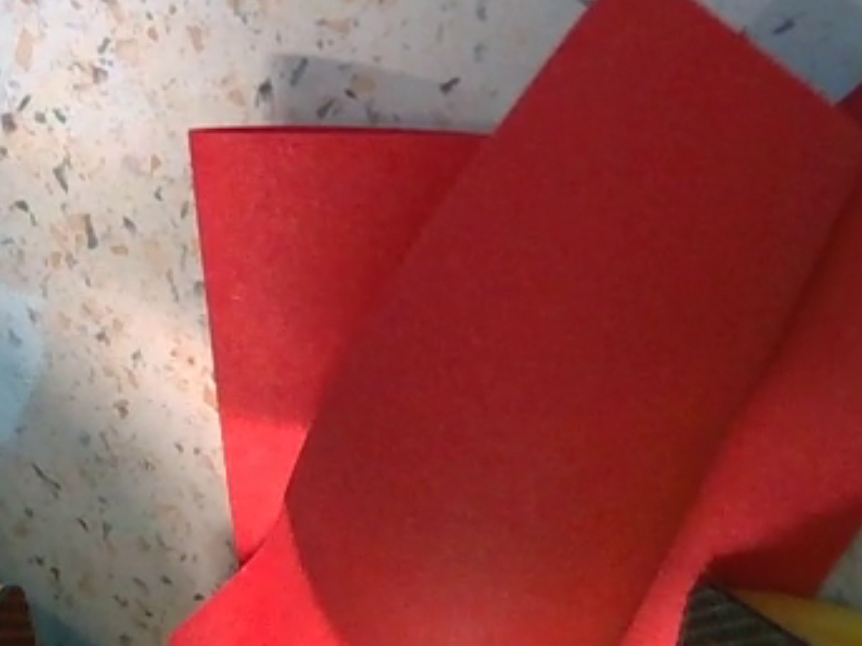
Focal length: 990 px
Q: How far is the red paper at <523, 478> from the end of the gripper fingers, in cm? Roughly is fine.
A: about 2 cm
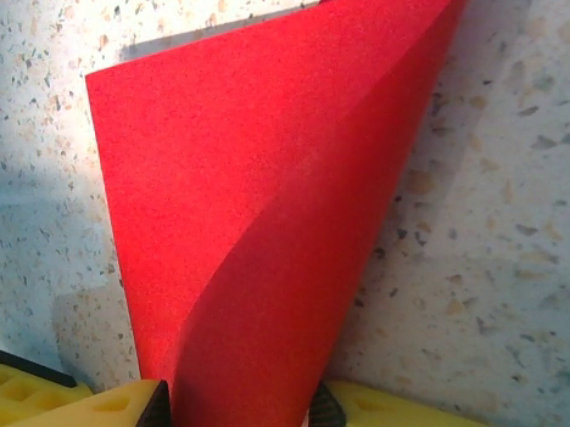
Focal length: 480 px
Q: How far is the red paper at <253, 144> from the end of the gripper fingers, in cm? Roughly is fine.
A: about 5 cm
